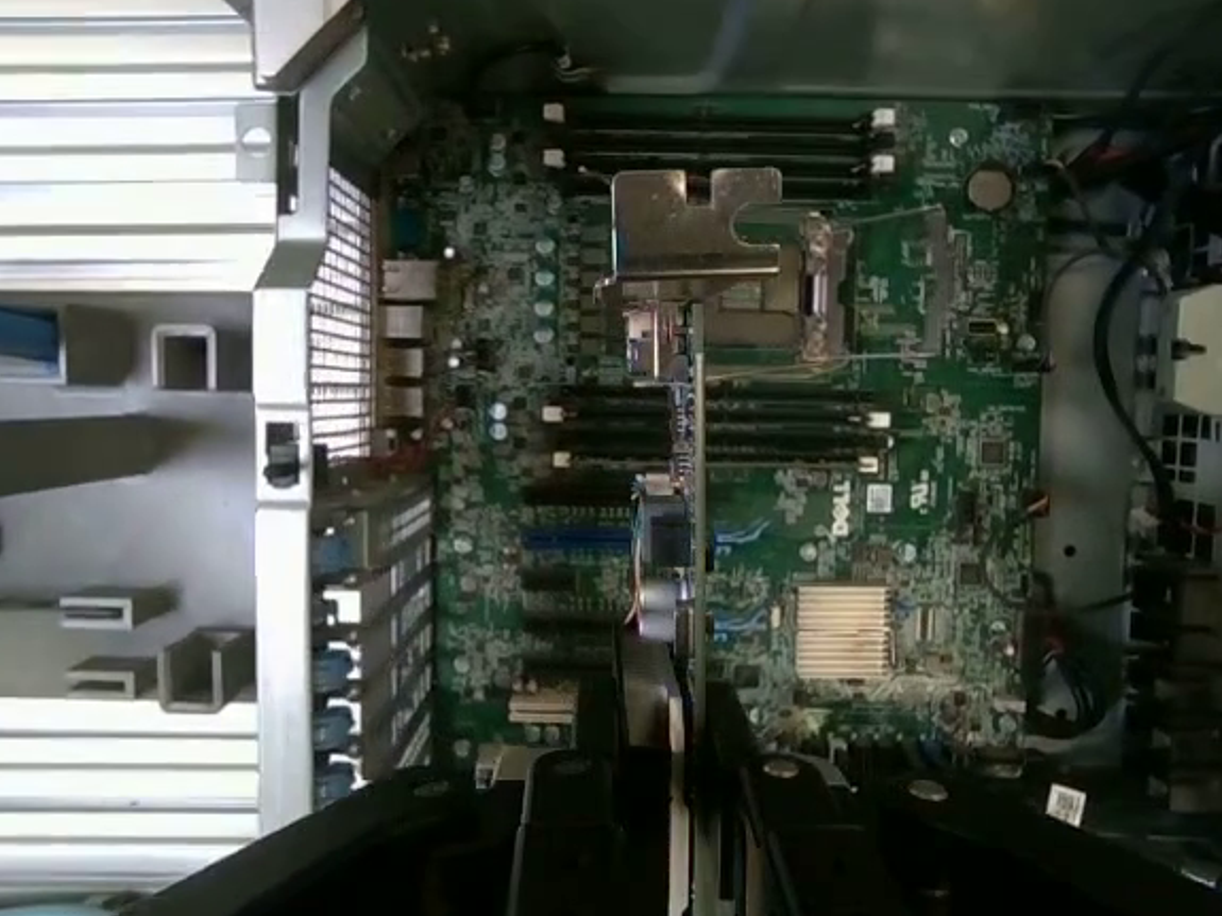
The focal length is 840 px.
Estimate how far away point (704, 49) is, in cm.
34.0
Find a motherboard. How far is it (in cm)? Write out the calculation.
Location: (872, 385)
Edge pixels: (412, 434), (1037, 416)
Apparent span = √((1037 - 412)² + (434 - 416)²) = 625 px
Physical span ≈ 29.1 cm
Distance from the camera = focal length · physical span / apparent span = 840 · 29.1 / 625 = 39.1 cm
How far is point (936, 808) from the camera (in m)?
0.097
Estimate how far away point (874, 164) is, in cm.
36.8
